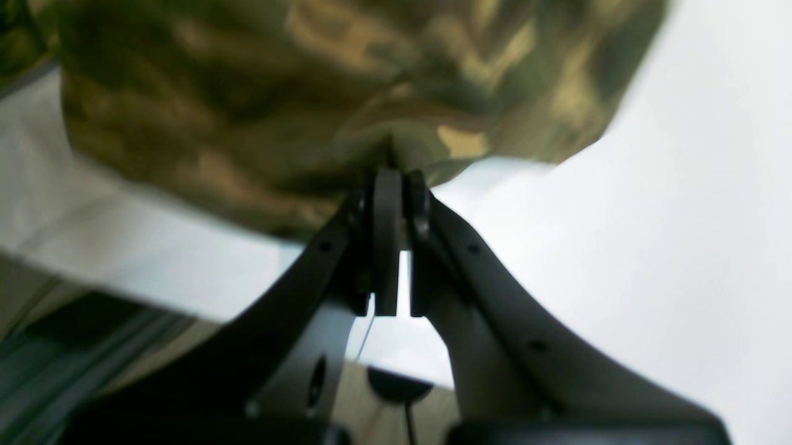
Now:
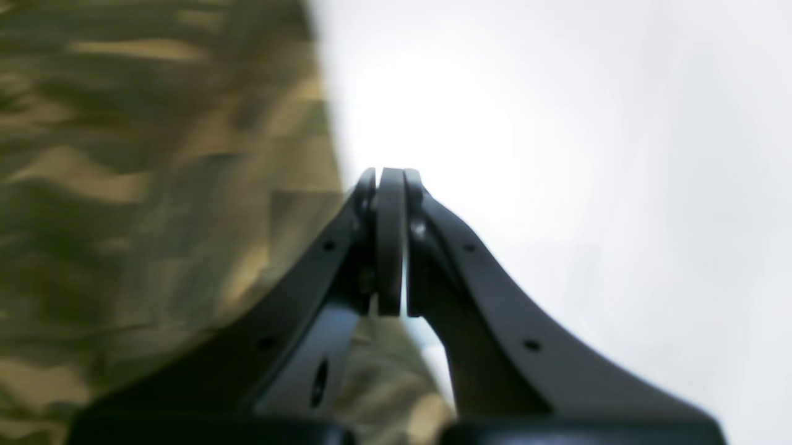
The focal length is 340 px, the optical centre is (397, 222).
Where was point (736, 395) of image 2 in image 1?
[679, 72]
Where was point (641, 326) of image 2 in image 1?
out of view
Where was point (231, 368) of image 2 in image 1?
on the gripper
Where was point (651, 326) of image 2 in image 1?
out of view
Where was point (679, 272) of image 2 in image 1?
out of view
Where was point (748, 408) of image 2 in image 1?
[689, 93]
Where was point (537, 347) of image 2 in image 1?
on the gripper
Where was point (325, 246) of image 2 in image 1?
on the gripper
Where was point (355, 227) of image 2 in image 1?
on the gripper
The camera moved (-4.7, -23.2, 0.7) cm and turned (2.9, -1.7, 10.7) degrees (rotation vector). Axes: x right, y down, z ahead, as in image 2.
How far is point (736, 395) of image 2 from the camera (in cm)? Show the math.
Match in image 1: (679, 72)
Lens distortion: small
With the camera's turn undone = (679, 72) rotated by (-2.9, 1.7, -10.7) degrees = (658, 39)
Parallax in y = 39 − 395 = -356 px
Pixels from centre = 39 − 222 = -183 px
Depth = (focal length × move down − pixels from centre × move ahead) ÷ parallax = (340 × (-23.2) − (-183) × 0.7) ÷ (-356) = (-7888 − (-128.1)) ÷ (-356) = -7759.9 ÷ (-356) = 21.8 cm
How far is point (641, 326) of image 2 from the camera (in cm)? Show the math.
Match in image 1: out of view, so can't triangulate
Depth ≈ 19.6 cm
